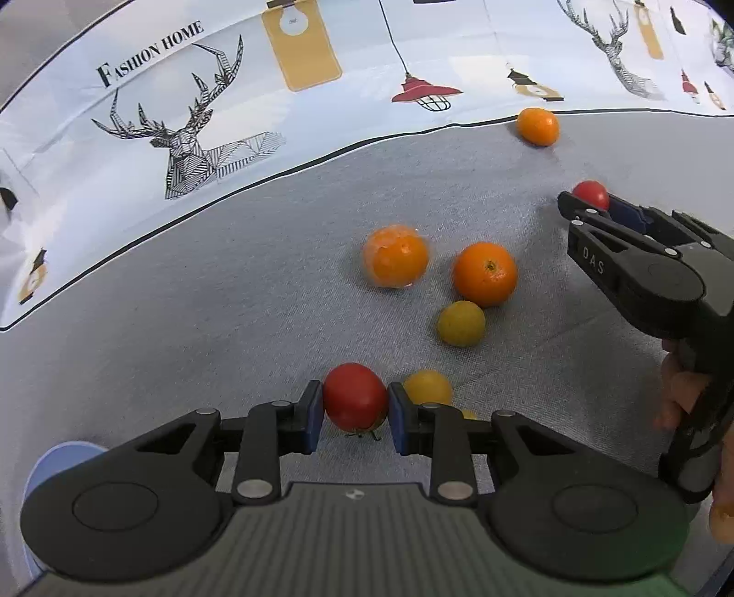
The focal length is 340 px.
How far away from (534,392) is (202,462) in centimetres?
16.7

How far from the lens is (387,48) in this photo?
295 millimetres

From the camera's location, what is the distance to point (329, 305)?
205mm

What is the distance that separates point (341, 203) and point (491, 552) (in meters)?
0.23

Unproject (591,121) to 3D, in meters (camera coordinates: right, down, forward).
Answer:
(0.252, -0.200, 0.262)

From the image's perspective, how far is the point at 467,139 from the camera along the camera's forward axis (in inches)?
10.08

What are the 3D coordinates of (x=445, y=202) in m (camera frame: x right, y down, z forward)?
(0.062, -0.074, 0.228)

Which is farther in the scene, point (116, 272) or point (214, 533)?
point (116, 272)

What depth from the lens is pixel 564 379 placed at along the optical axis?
0.547 feet

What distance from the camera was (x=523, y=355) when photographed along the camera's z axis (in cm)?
17.7

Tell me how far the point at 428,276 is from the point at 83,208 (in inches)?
14.85

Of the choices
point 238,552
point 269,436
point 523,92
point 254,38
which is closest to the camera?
point 238,552

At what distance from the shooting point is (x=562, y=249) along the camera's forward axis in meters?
0.20

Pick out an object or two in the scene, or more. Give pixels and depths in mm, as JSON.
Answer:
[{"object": "yellow tomato", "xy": [427, 388], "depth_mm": 161}, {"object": "red tomato", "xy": [355, 397], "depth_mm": 135}, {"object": "yellow-green fruit", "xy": [461, 322], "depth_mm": 177}, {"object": "grey cloth", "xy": [229, 299], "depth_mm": 214}]

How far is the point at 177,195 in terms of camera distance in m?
0.27

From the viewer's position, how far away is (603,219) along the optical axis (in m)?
0.14

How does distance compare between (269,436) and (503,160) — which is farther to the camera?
(503,160)

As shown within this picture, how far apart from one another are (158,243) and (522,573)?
0.972ft
